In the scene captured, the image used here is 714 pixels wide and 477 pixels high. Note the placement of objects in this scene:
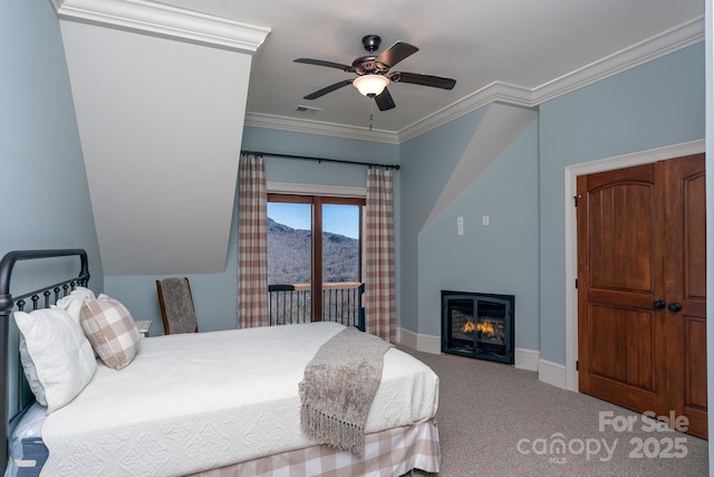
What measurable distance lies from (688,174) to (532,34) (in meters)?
1.48

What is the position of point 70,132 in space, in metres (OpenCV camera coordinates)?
(-1.94, -0.72, 2.85)

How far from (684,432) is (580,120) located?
2542mm

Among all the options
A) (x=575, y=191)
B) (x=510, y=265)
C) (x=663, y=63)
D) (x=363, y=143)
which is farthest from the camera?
(x=363, y=143)

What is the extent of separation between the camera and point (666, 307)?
10.1 ft

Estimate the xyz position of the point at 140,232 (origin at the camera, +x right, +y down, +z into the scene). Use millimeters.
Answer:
(-2022, -52, 3914)

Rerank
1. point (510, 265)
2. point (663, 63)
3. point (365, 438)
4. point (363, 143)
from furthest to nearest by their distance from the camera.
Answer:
point (363, 143)
point (510, 265)
point (663, 63)
point (365, 438)

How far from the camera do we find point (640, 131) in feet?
10.7

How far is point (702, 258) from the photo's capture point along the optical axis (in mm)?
2885

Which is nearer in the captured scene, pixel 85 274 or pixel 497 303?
pixel 85 274

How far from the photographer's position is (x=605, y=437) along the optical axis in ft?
9.50

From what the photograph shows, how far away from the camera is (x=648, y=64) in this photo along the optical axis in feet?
10.5

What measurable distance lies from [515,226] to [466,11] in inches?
96.3

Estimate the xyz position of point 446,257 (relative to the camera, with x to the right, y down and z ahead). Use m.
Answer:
(1.09, 0.23, 5.11)

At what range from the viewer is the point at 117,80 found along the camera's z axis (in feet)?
9.56

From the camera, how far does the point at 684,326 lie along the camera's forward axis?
2.97 metres

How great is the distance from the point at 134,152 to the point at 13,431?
226 cm

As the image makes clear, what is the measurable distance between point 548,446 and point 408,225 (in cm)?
327

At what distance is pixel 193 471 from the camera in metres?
1.86

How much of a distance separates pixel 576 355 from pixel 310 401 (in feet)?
9.11

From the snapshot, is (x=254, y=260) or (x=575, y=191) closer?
(x=575, y=191)

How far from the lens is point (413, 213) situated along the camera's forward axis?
216 inches

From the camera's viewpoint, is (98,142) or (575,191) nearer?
(98,142)
